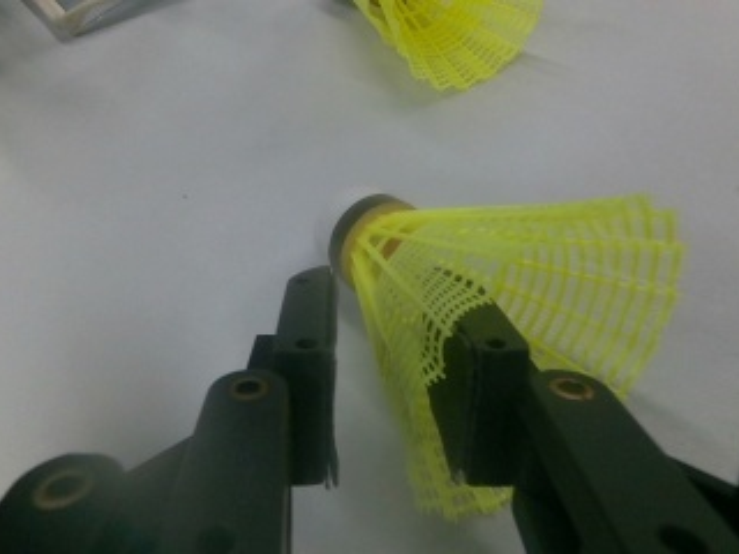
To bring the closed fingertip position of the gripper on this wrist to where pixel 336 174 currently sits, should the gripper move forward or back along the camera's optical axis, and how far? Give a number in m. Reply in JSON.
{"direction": "forward", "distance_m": 0.059}

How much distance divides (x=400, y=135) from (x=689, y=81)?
103mm

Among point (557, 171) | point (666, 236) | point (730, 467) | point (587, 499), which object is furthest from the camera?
point (557, 171)

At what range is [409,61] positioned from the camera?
0.602ft

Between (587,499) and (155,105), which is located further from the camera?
(155,105)

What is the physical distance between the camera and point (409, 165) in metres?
0.172

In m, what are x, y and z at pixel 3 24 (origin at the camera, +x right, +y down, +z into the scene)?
(-0.213, -0.148, 0.275)

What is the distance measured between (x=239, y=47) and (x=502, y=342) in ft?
0.693

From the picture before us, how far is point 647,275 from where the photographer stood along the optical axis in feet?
0.438

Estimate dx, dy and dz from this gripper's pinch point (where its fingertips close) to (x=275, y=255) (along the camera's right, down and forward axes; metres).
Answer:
(-0.030, -0.013, 0.040)

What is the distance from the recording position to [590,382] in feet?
0.241

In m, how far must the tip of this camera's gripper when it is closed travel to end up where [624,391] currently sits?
0.061

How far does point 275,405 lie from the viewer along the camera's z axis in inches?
2.60

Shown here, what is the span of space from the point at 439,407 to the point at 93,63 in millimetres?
248

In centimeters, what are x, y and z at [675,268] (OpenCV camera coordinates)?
(7.9, -0.2, 13.5)

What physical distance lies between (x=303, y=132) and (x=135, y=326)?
93mm

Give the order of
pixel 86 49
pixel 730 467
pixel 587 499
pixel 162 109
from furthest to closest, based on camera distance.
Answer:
pixel 86 49, pixel 162 109, pixel 730 467, pixel 587 499

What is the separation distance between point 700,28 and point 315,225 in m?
0.172

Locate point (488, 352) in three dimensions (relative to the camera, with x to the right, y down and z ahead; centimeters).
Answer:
(1.6, 1.1, 7.2)

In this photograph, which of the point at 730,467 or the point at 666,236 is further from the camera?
the point at 666,236

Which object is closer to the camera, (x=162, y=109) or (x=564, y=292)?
(x=564, y=292)

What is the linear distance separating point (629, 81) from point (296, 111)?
12.3cm

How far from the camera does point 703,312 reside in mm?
131

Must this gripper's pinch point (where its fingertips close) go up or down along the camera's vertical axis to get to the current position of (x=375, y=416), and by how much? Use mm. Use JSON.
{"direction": "down", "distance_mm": 27}

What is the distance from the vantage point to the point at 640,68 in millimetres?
192

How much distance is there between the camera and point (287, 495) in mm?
54

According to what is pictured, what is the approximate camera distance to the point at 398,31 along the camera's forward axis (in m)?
0.186
